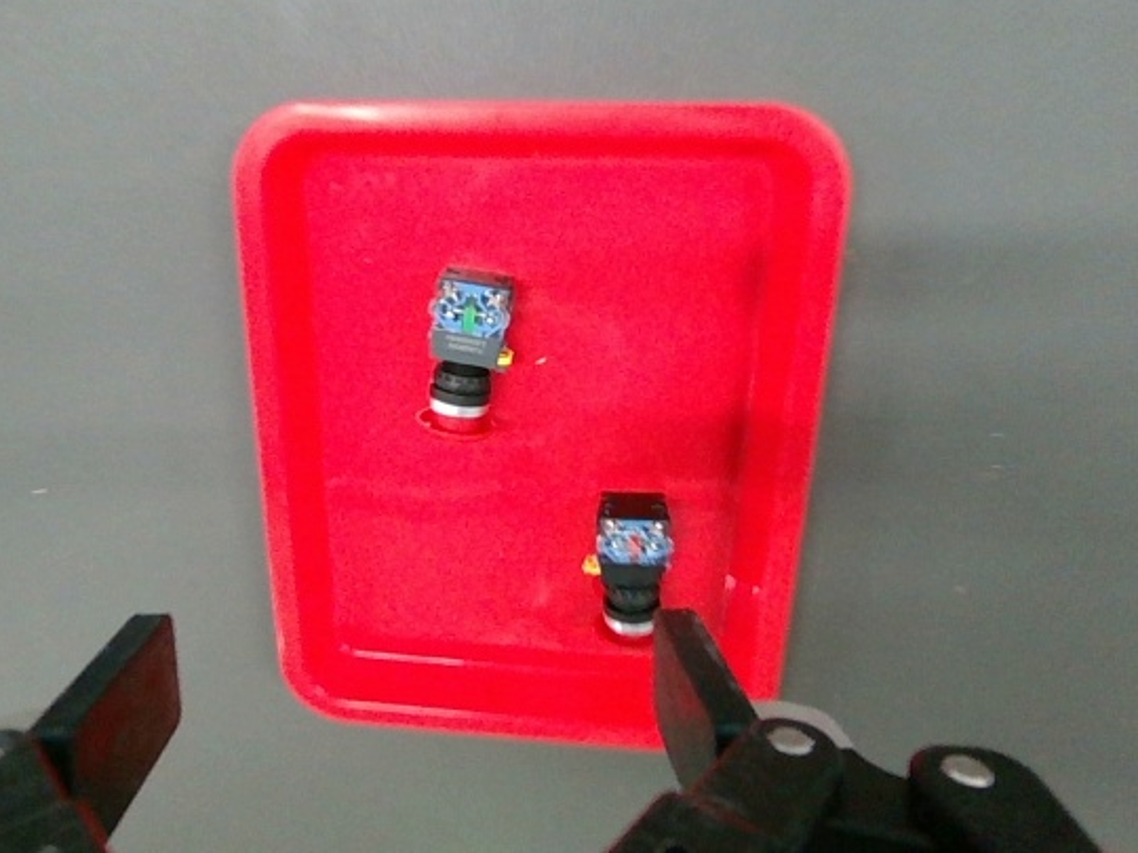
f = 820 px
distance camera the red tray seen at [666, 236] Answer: 36.6 centimeters
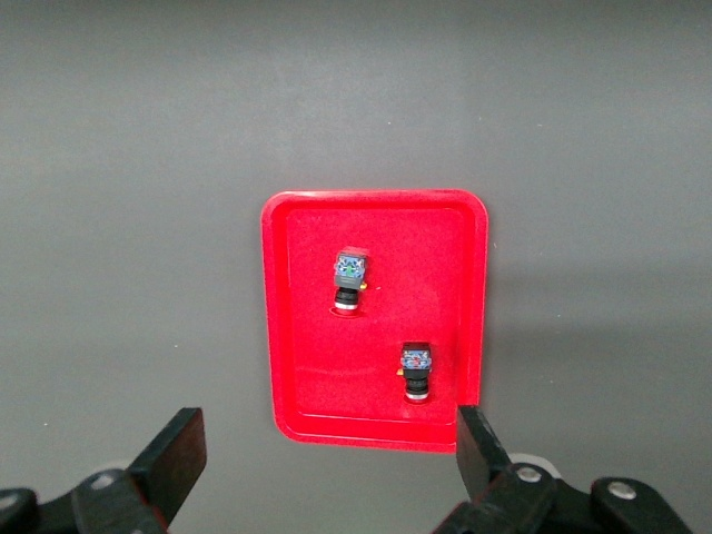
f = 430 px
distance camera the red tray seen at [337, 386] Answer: 57.7 centimeters
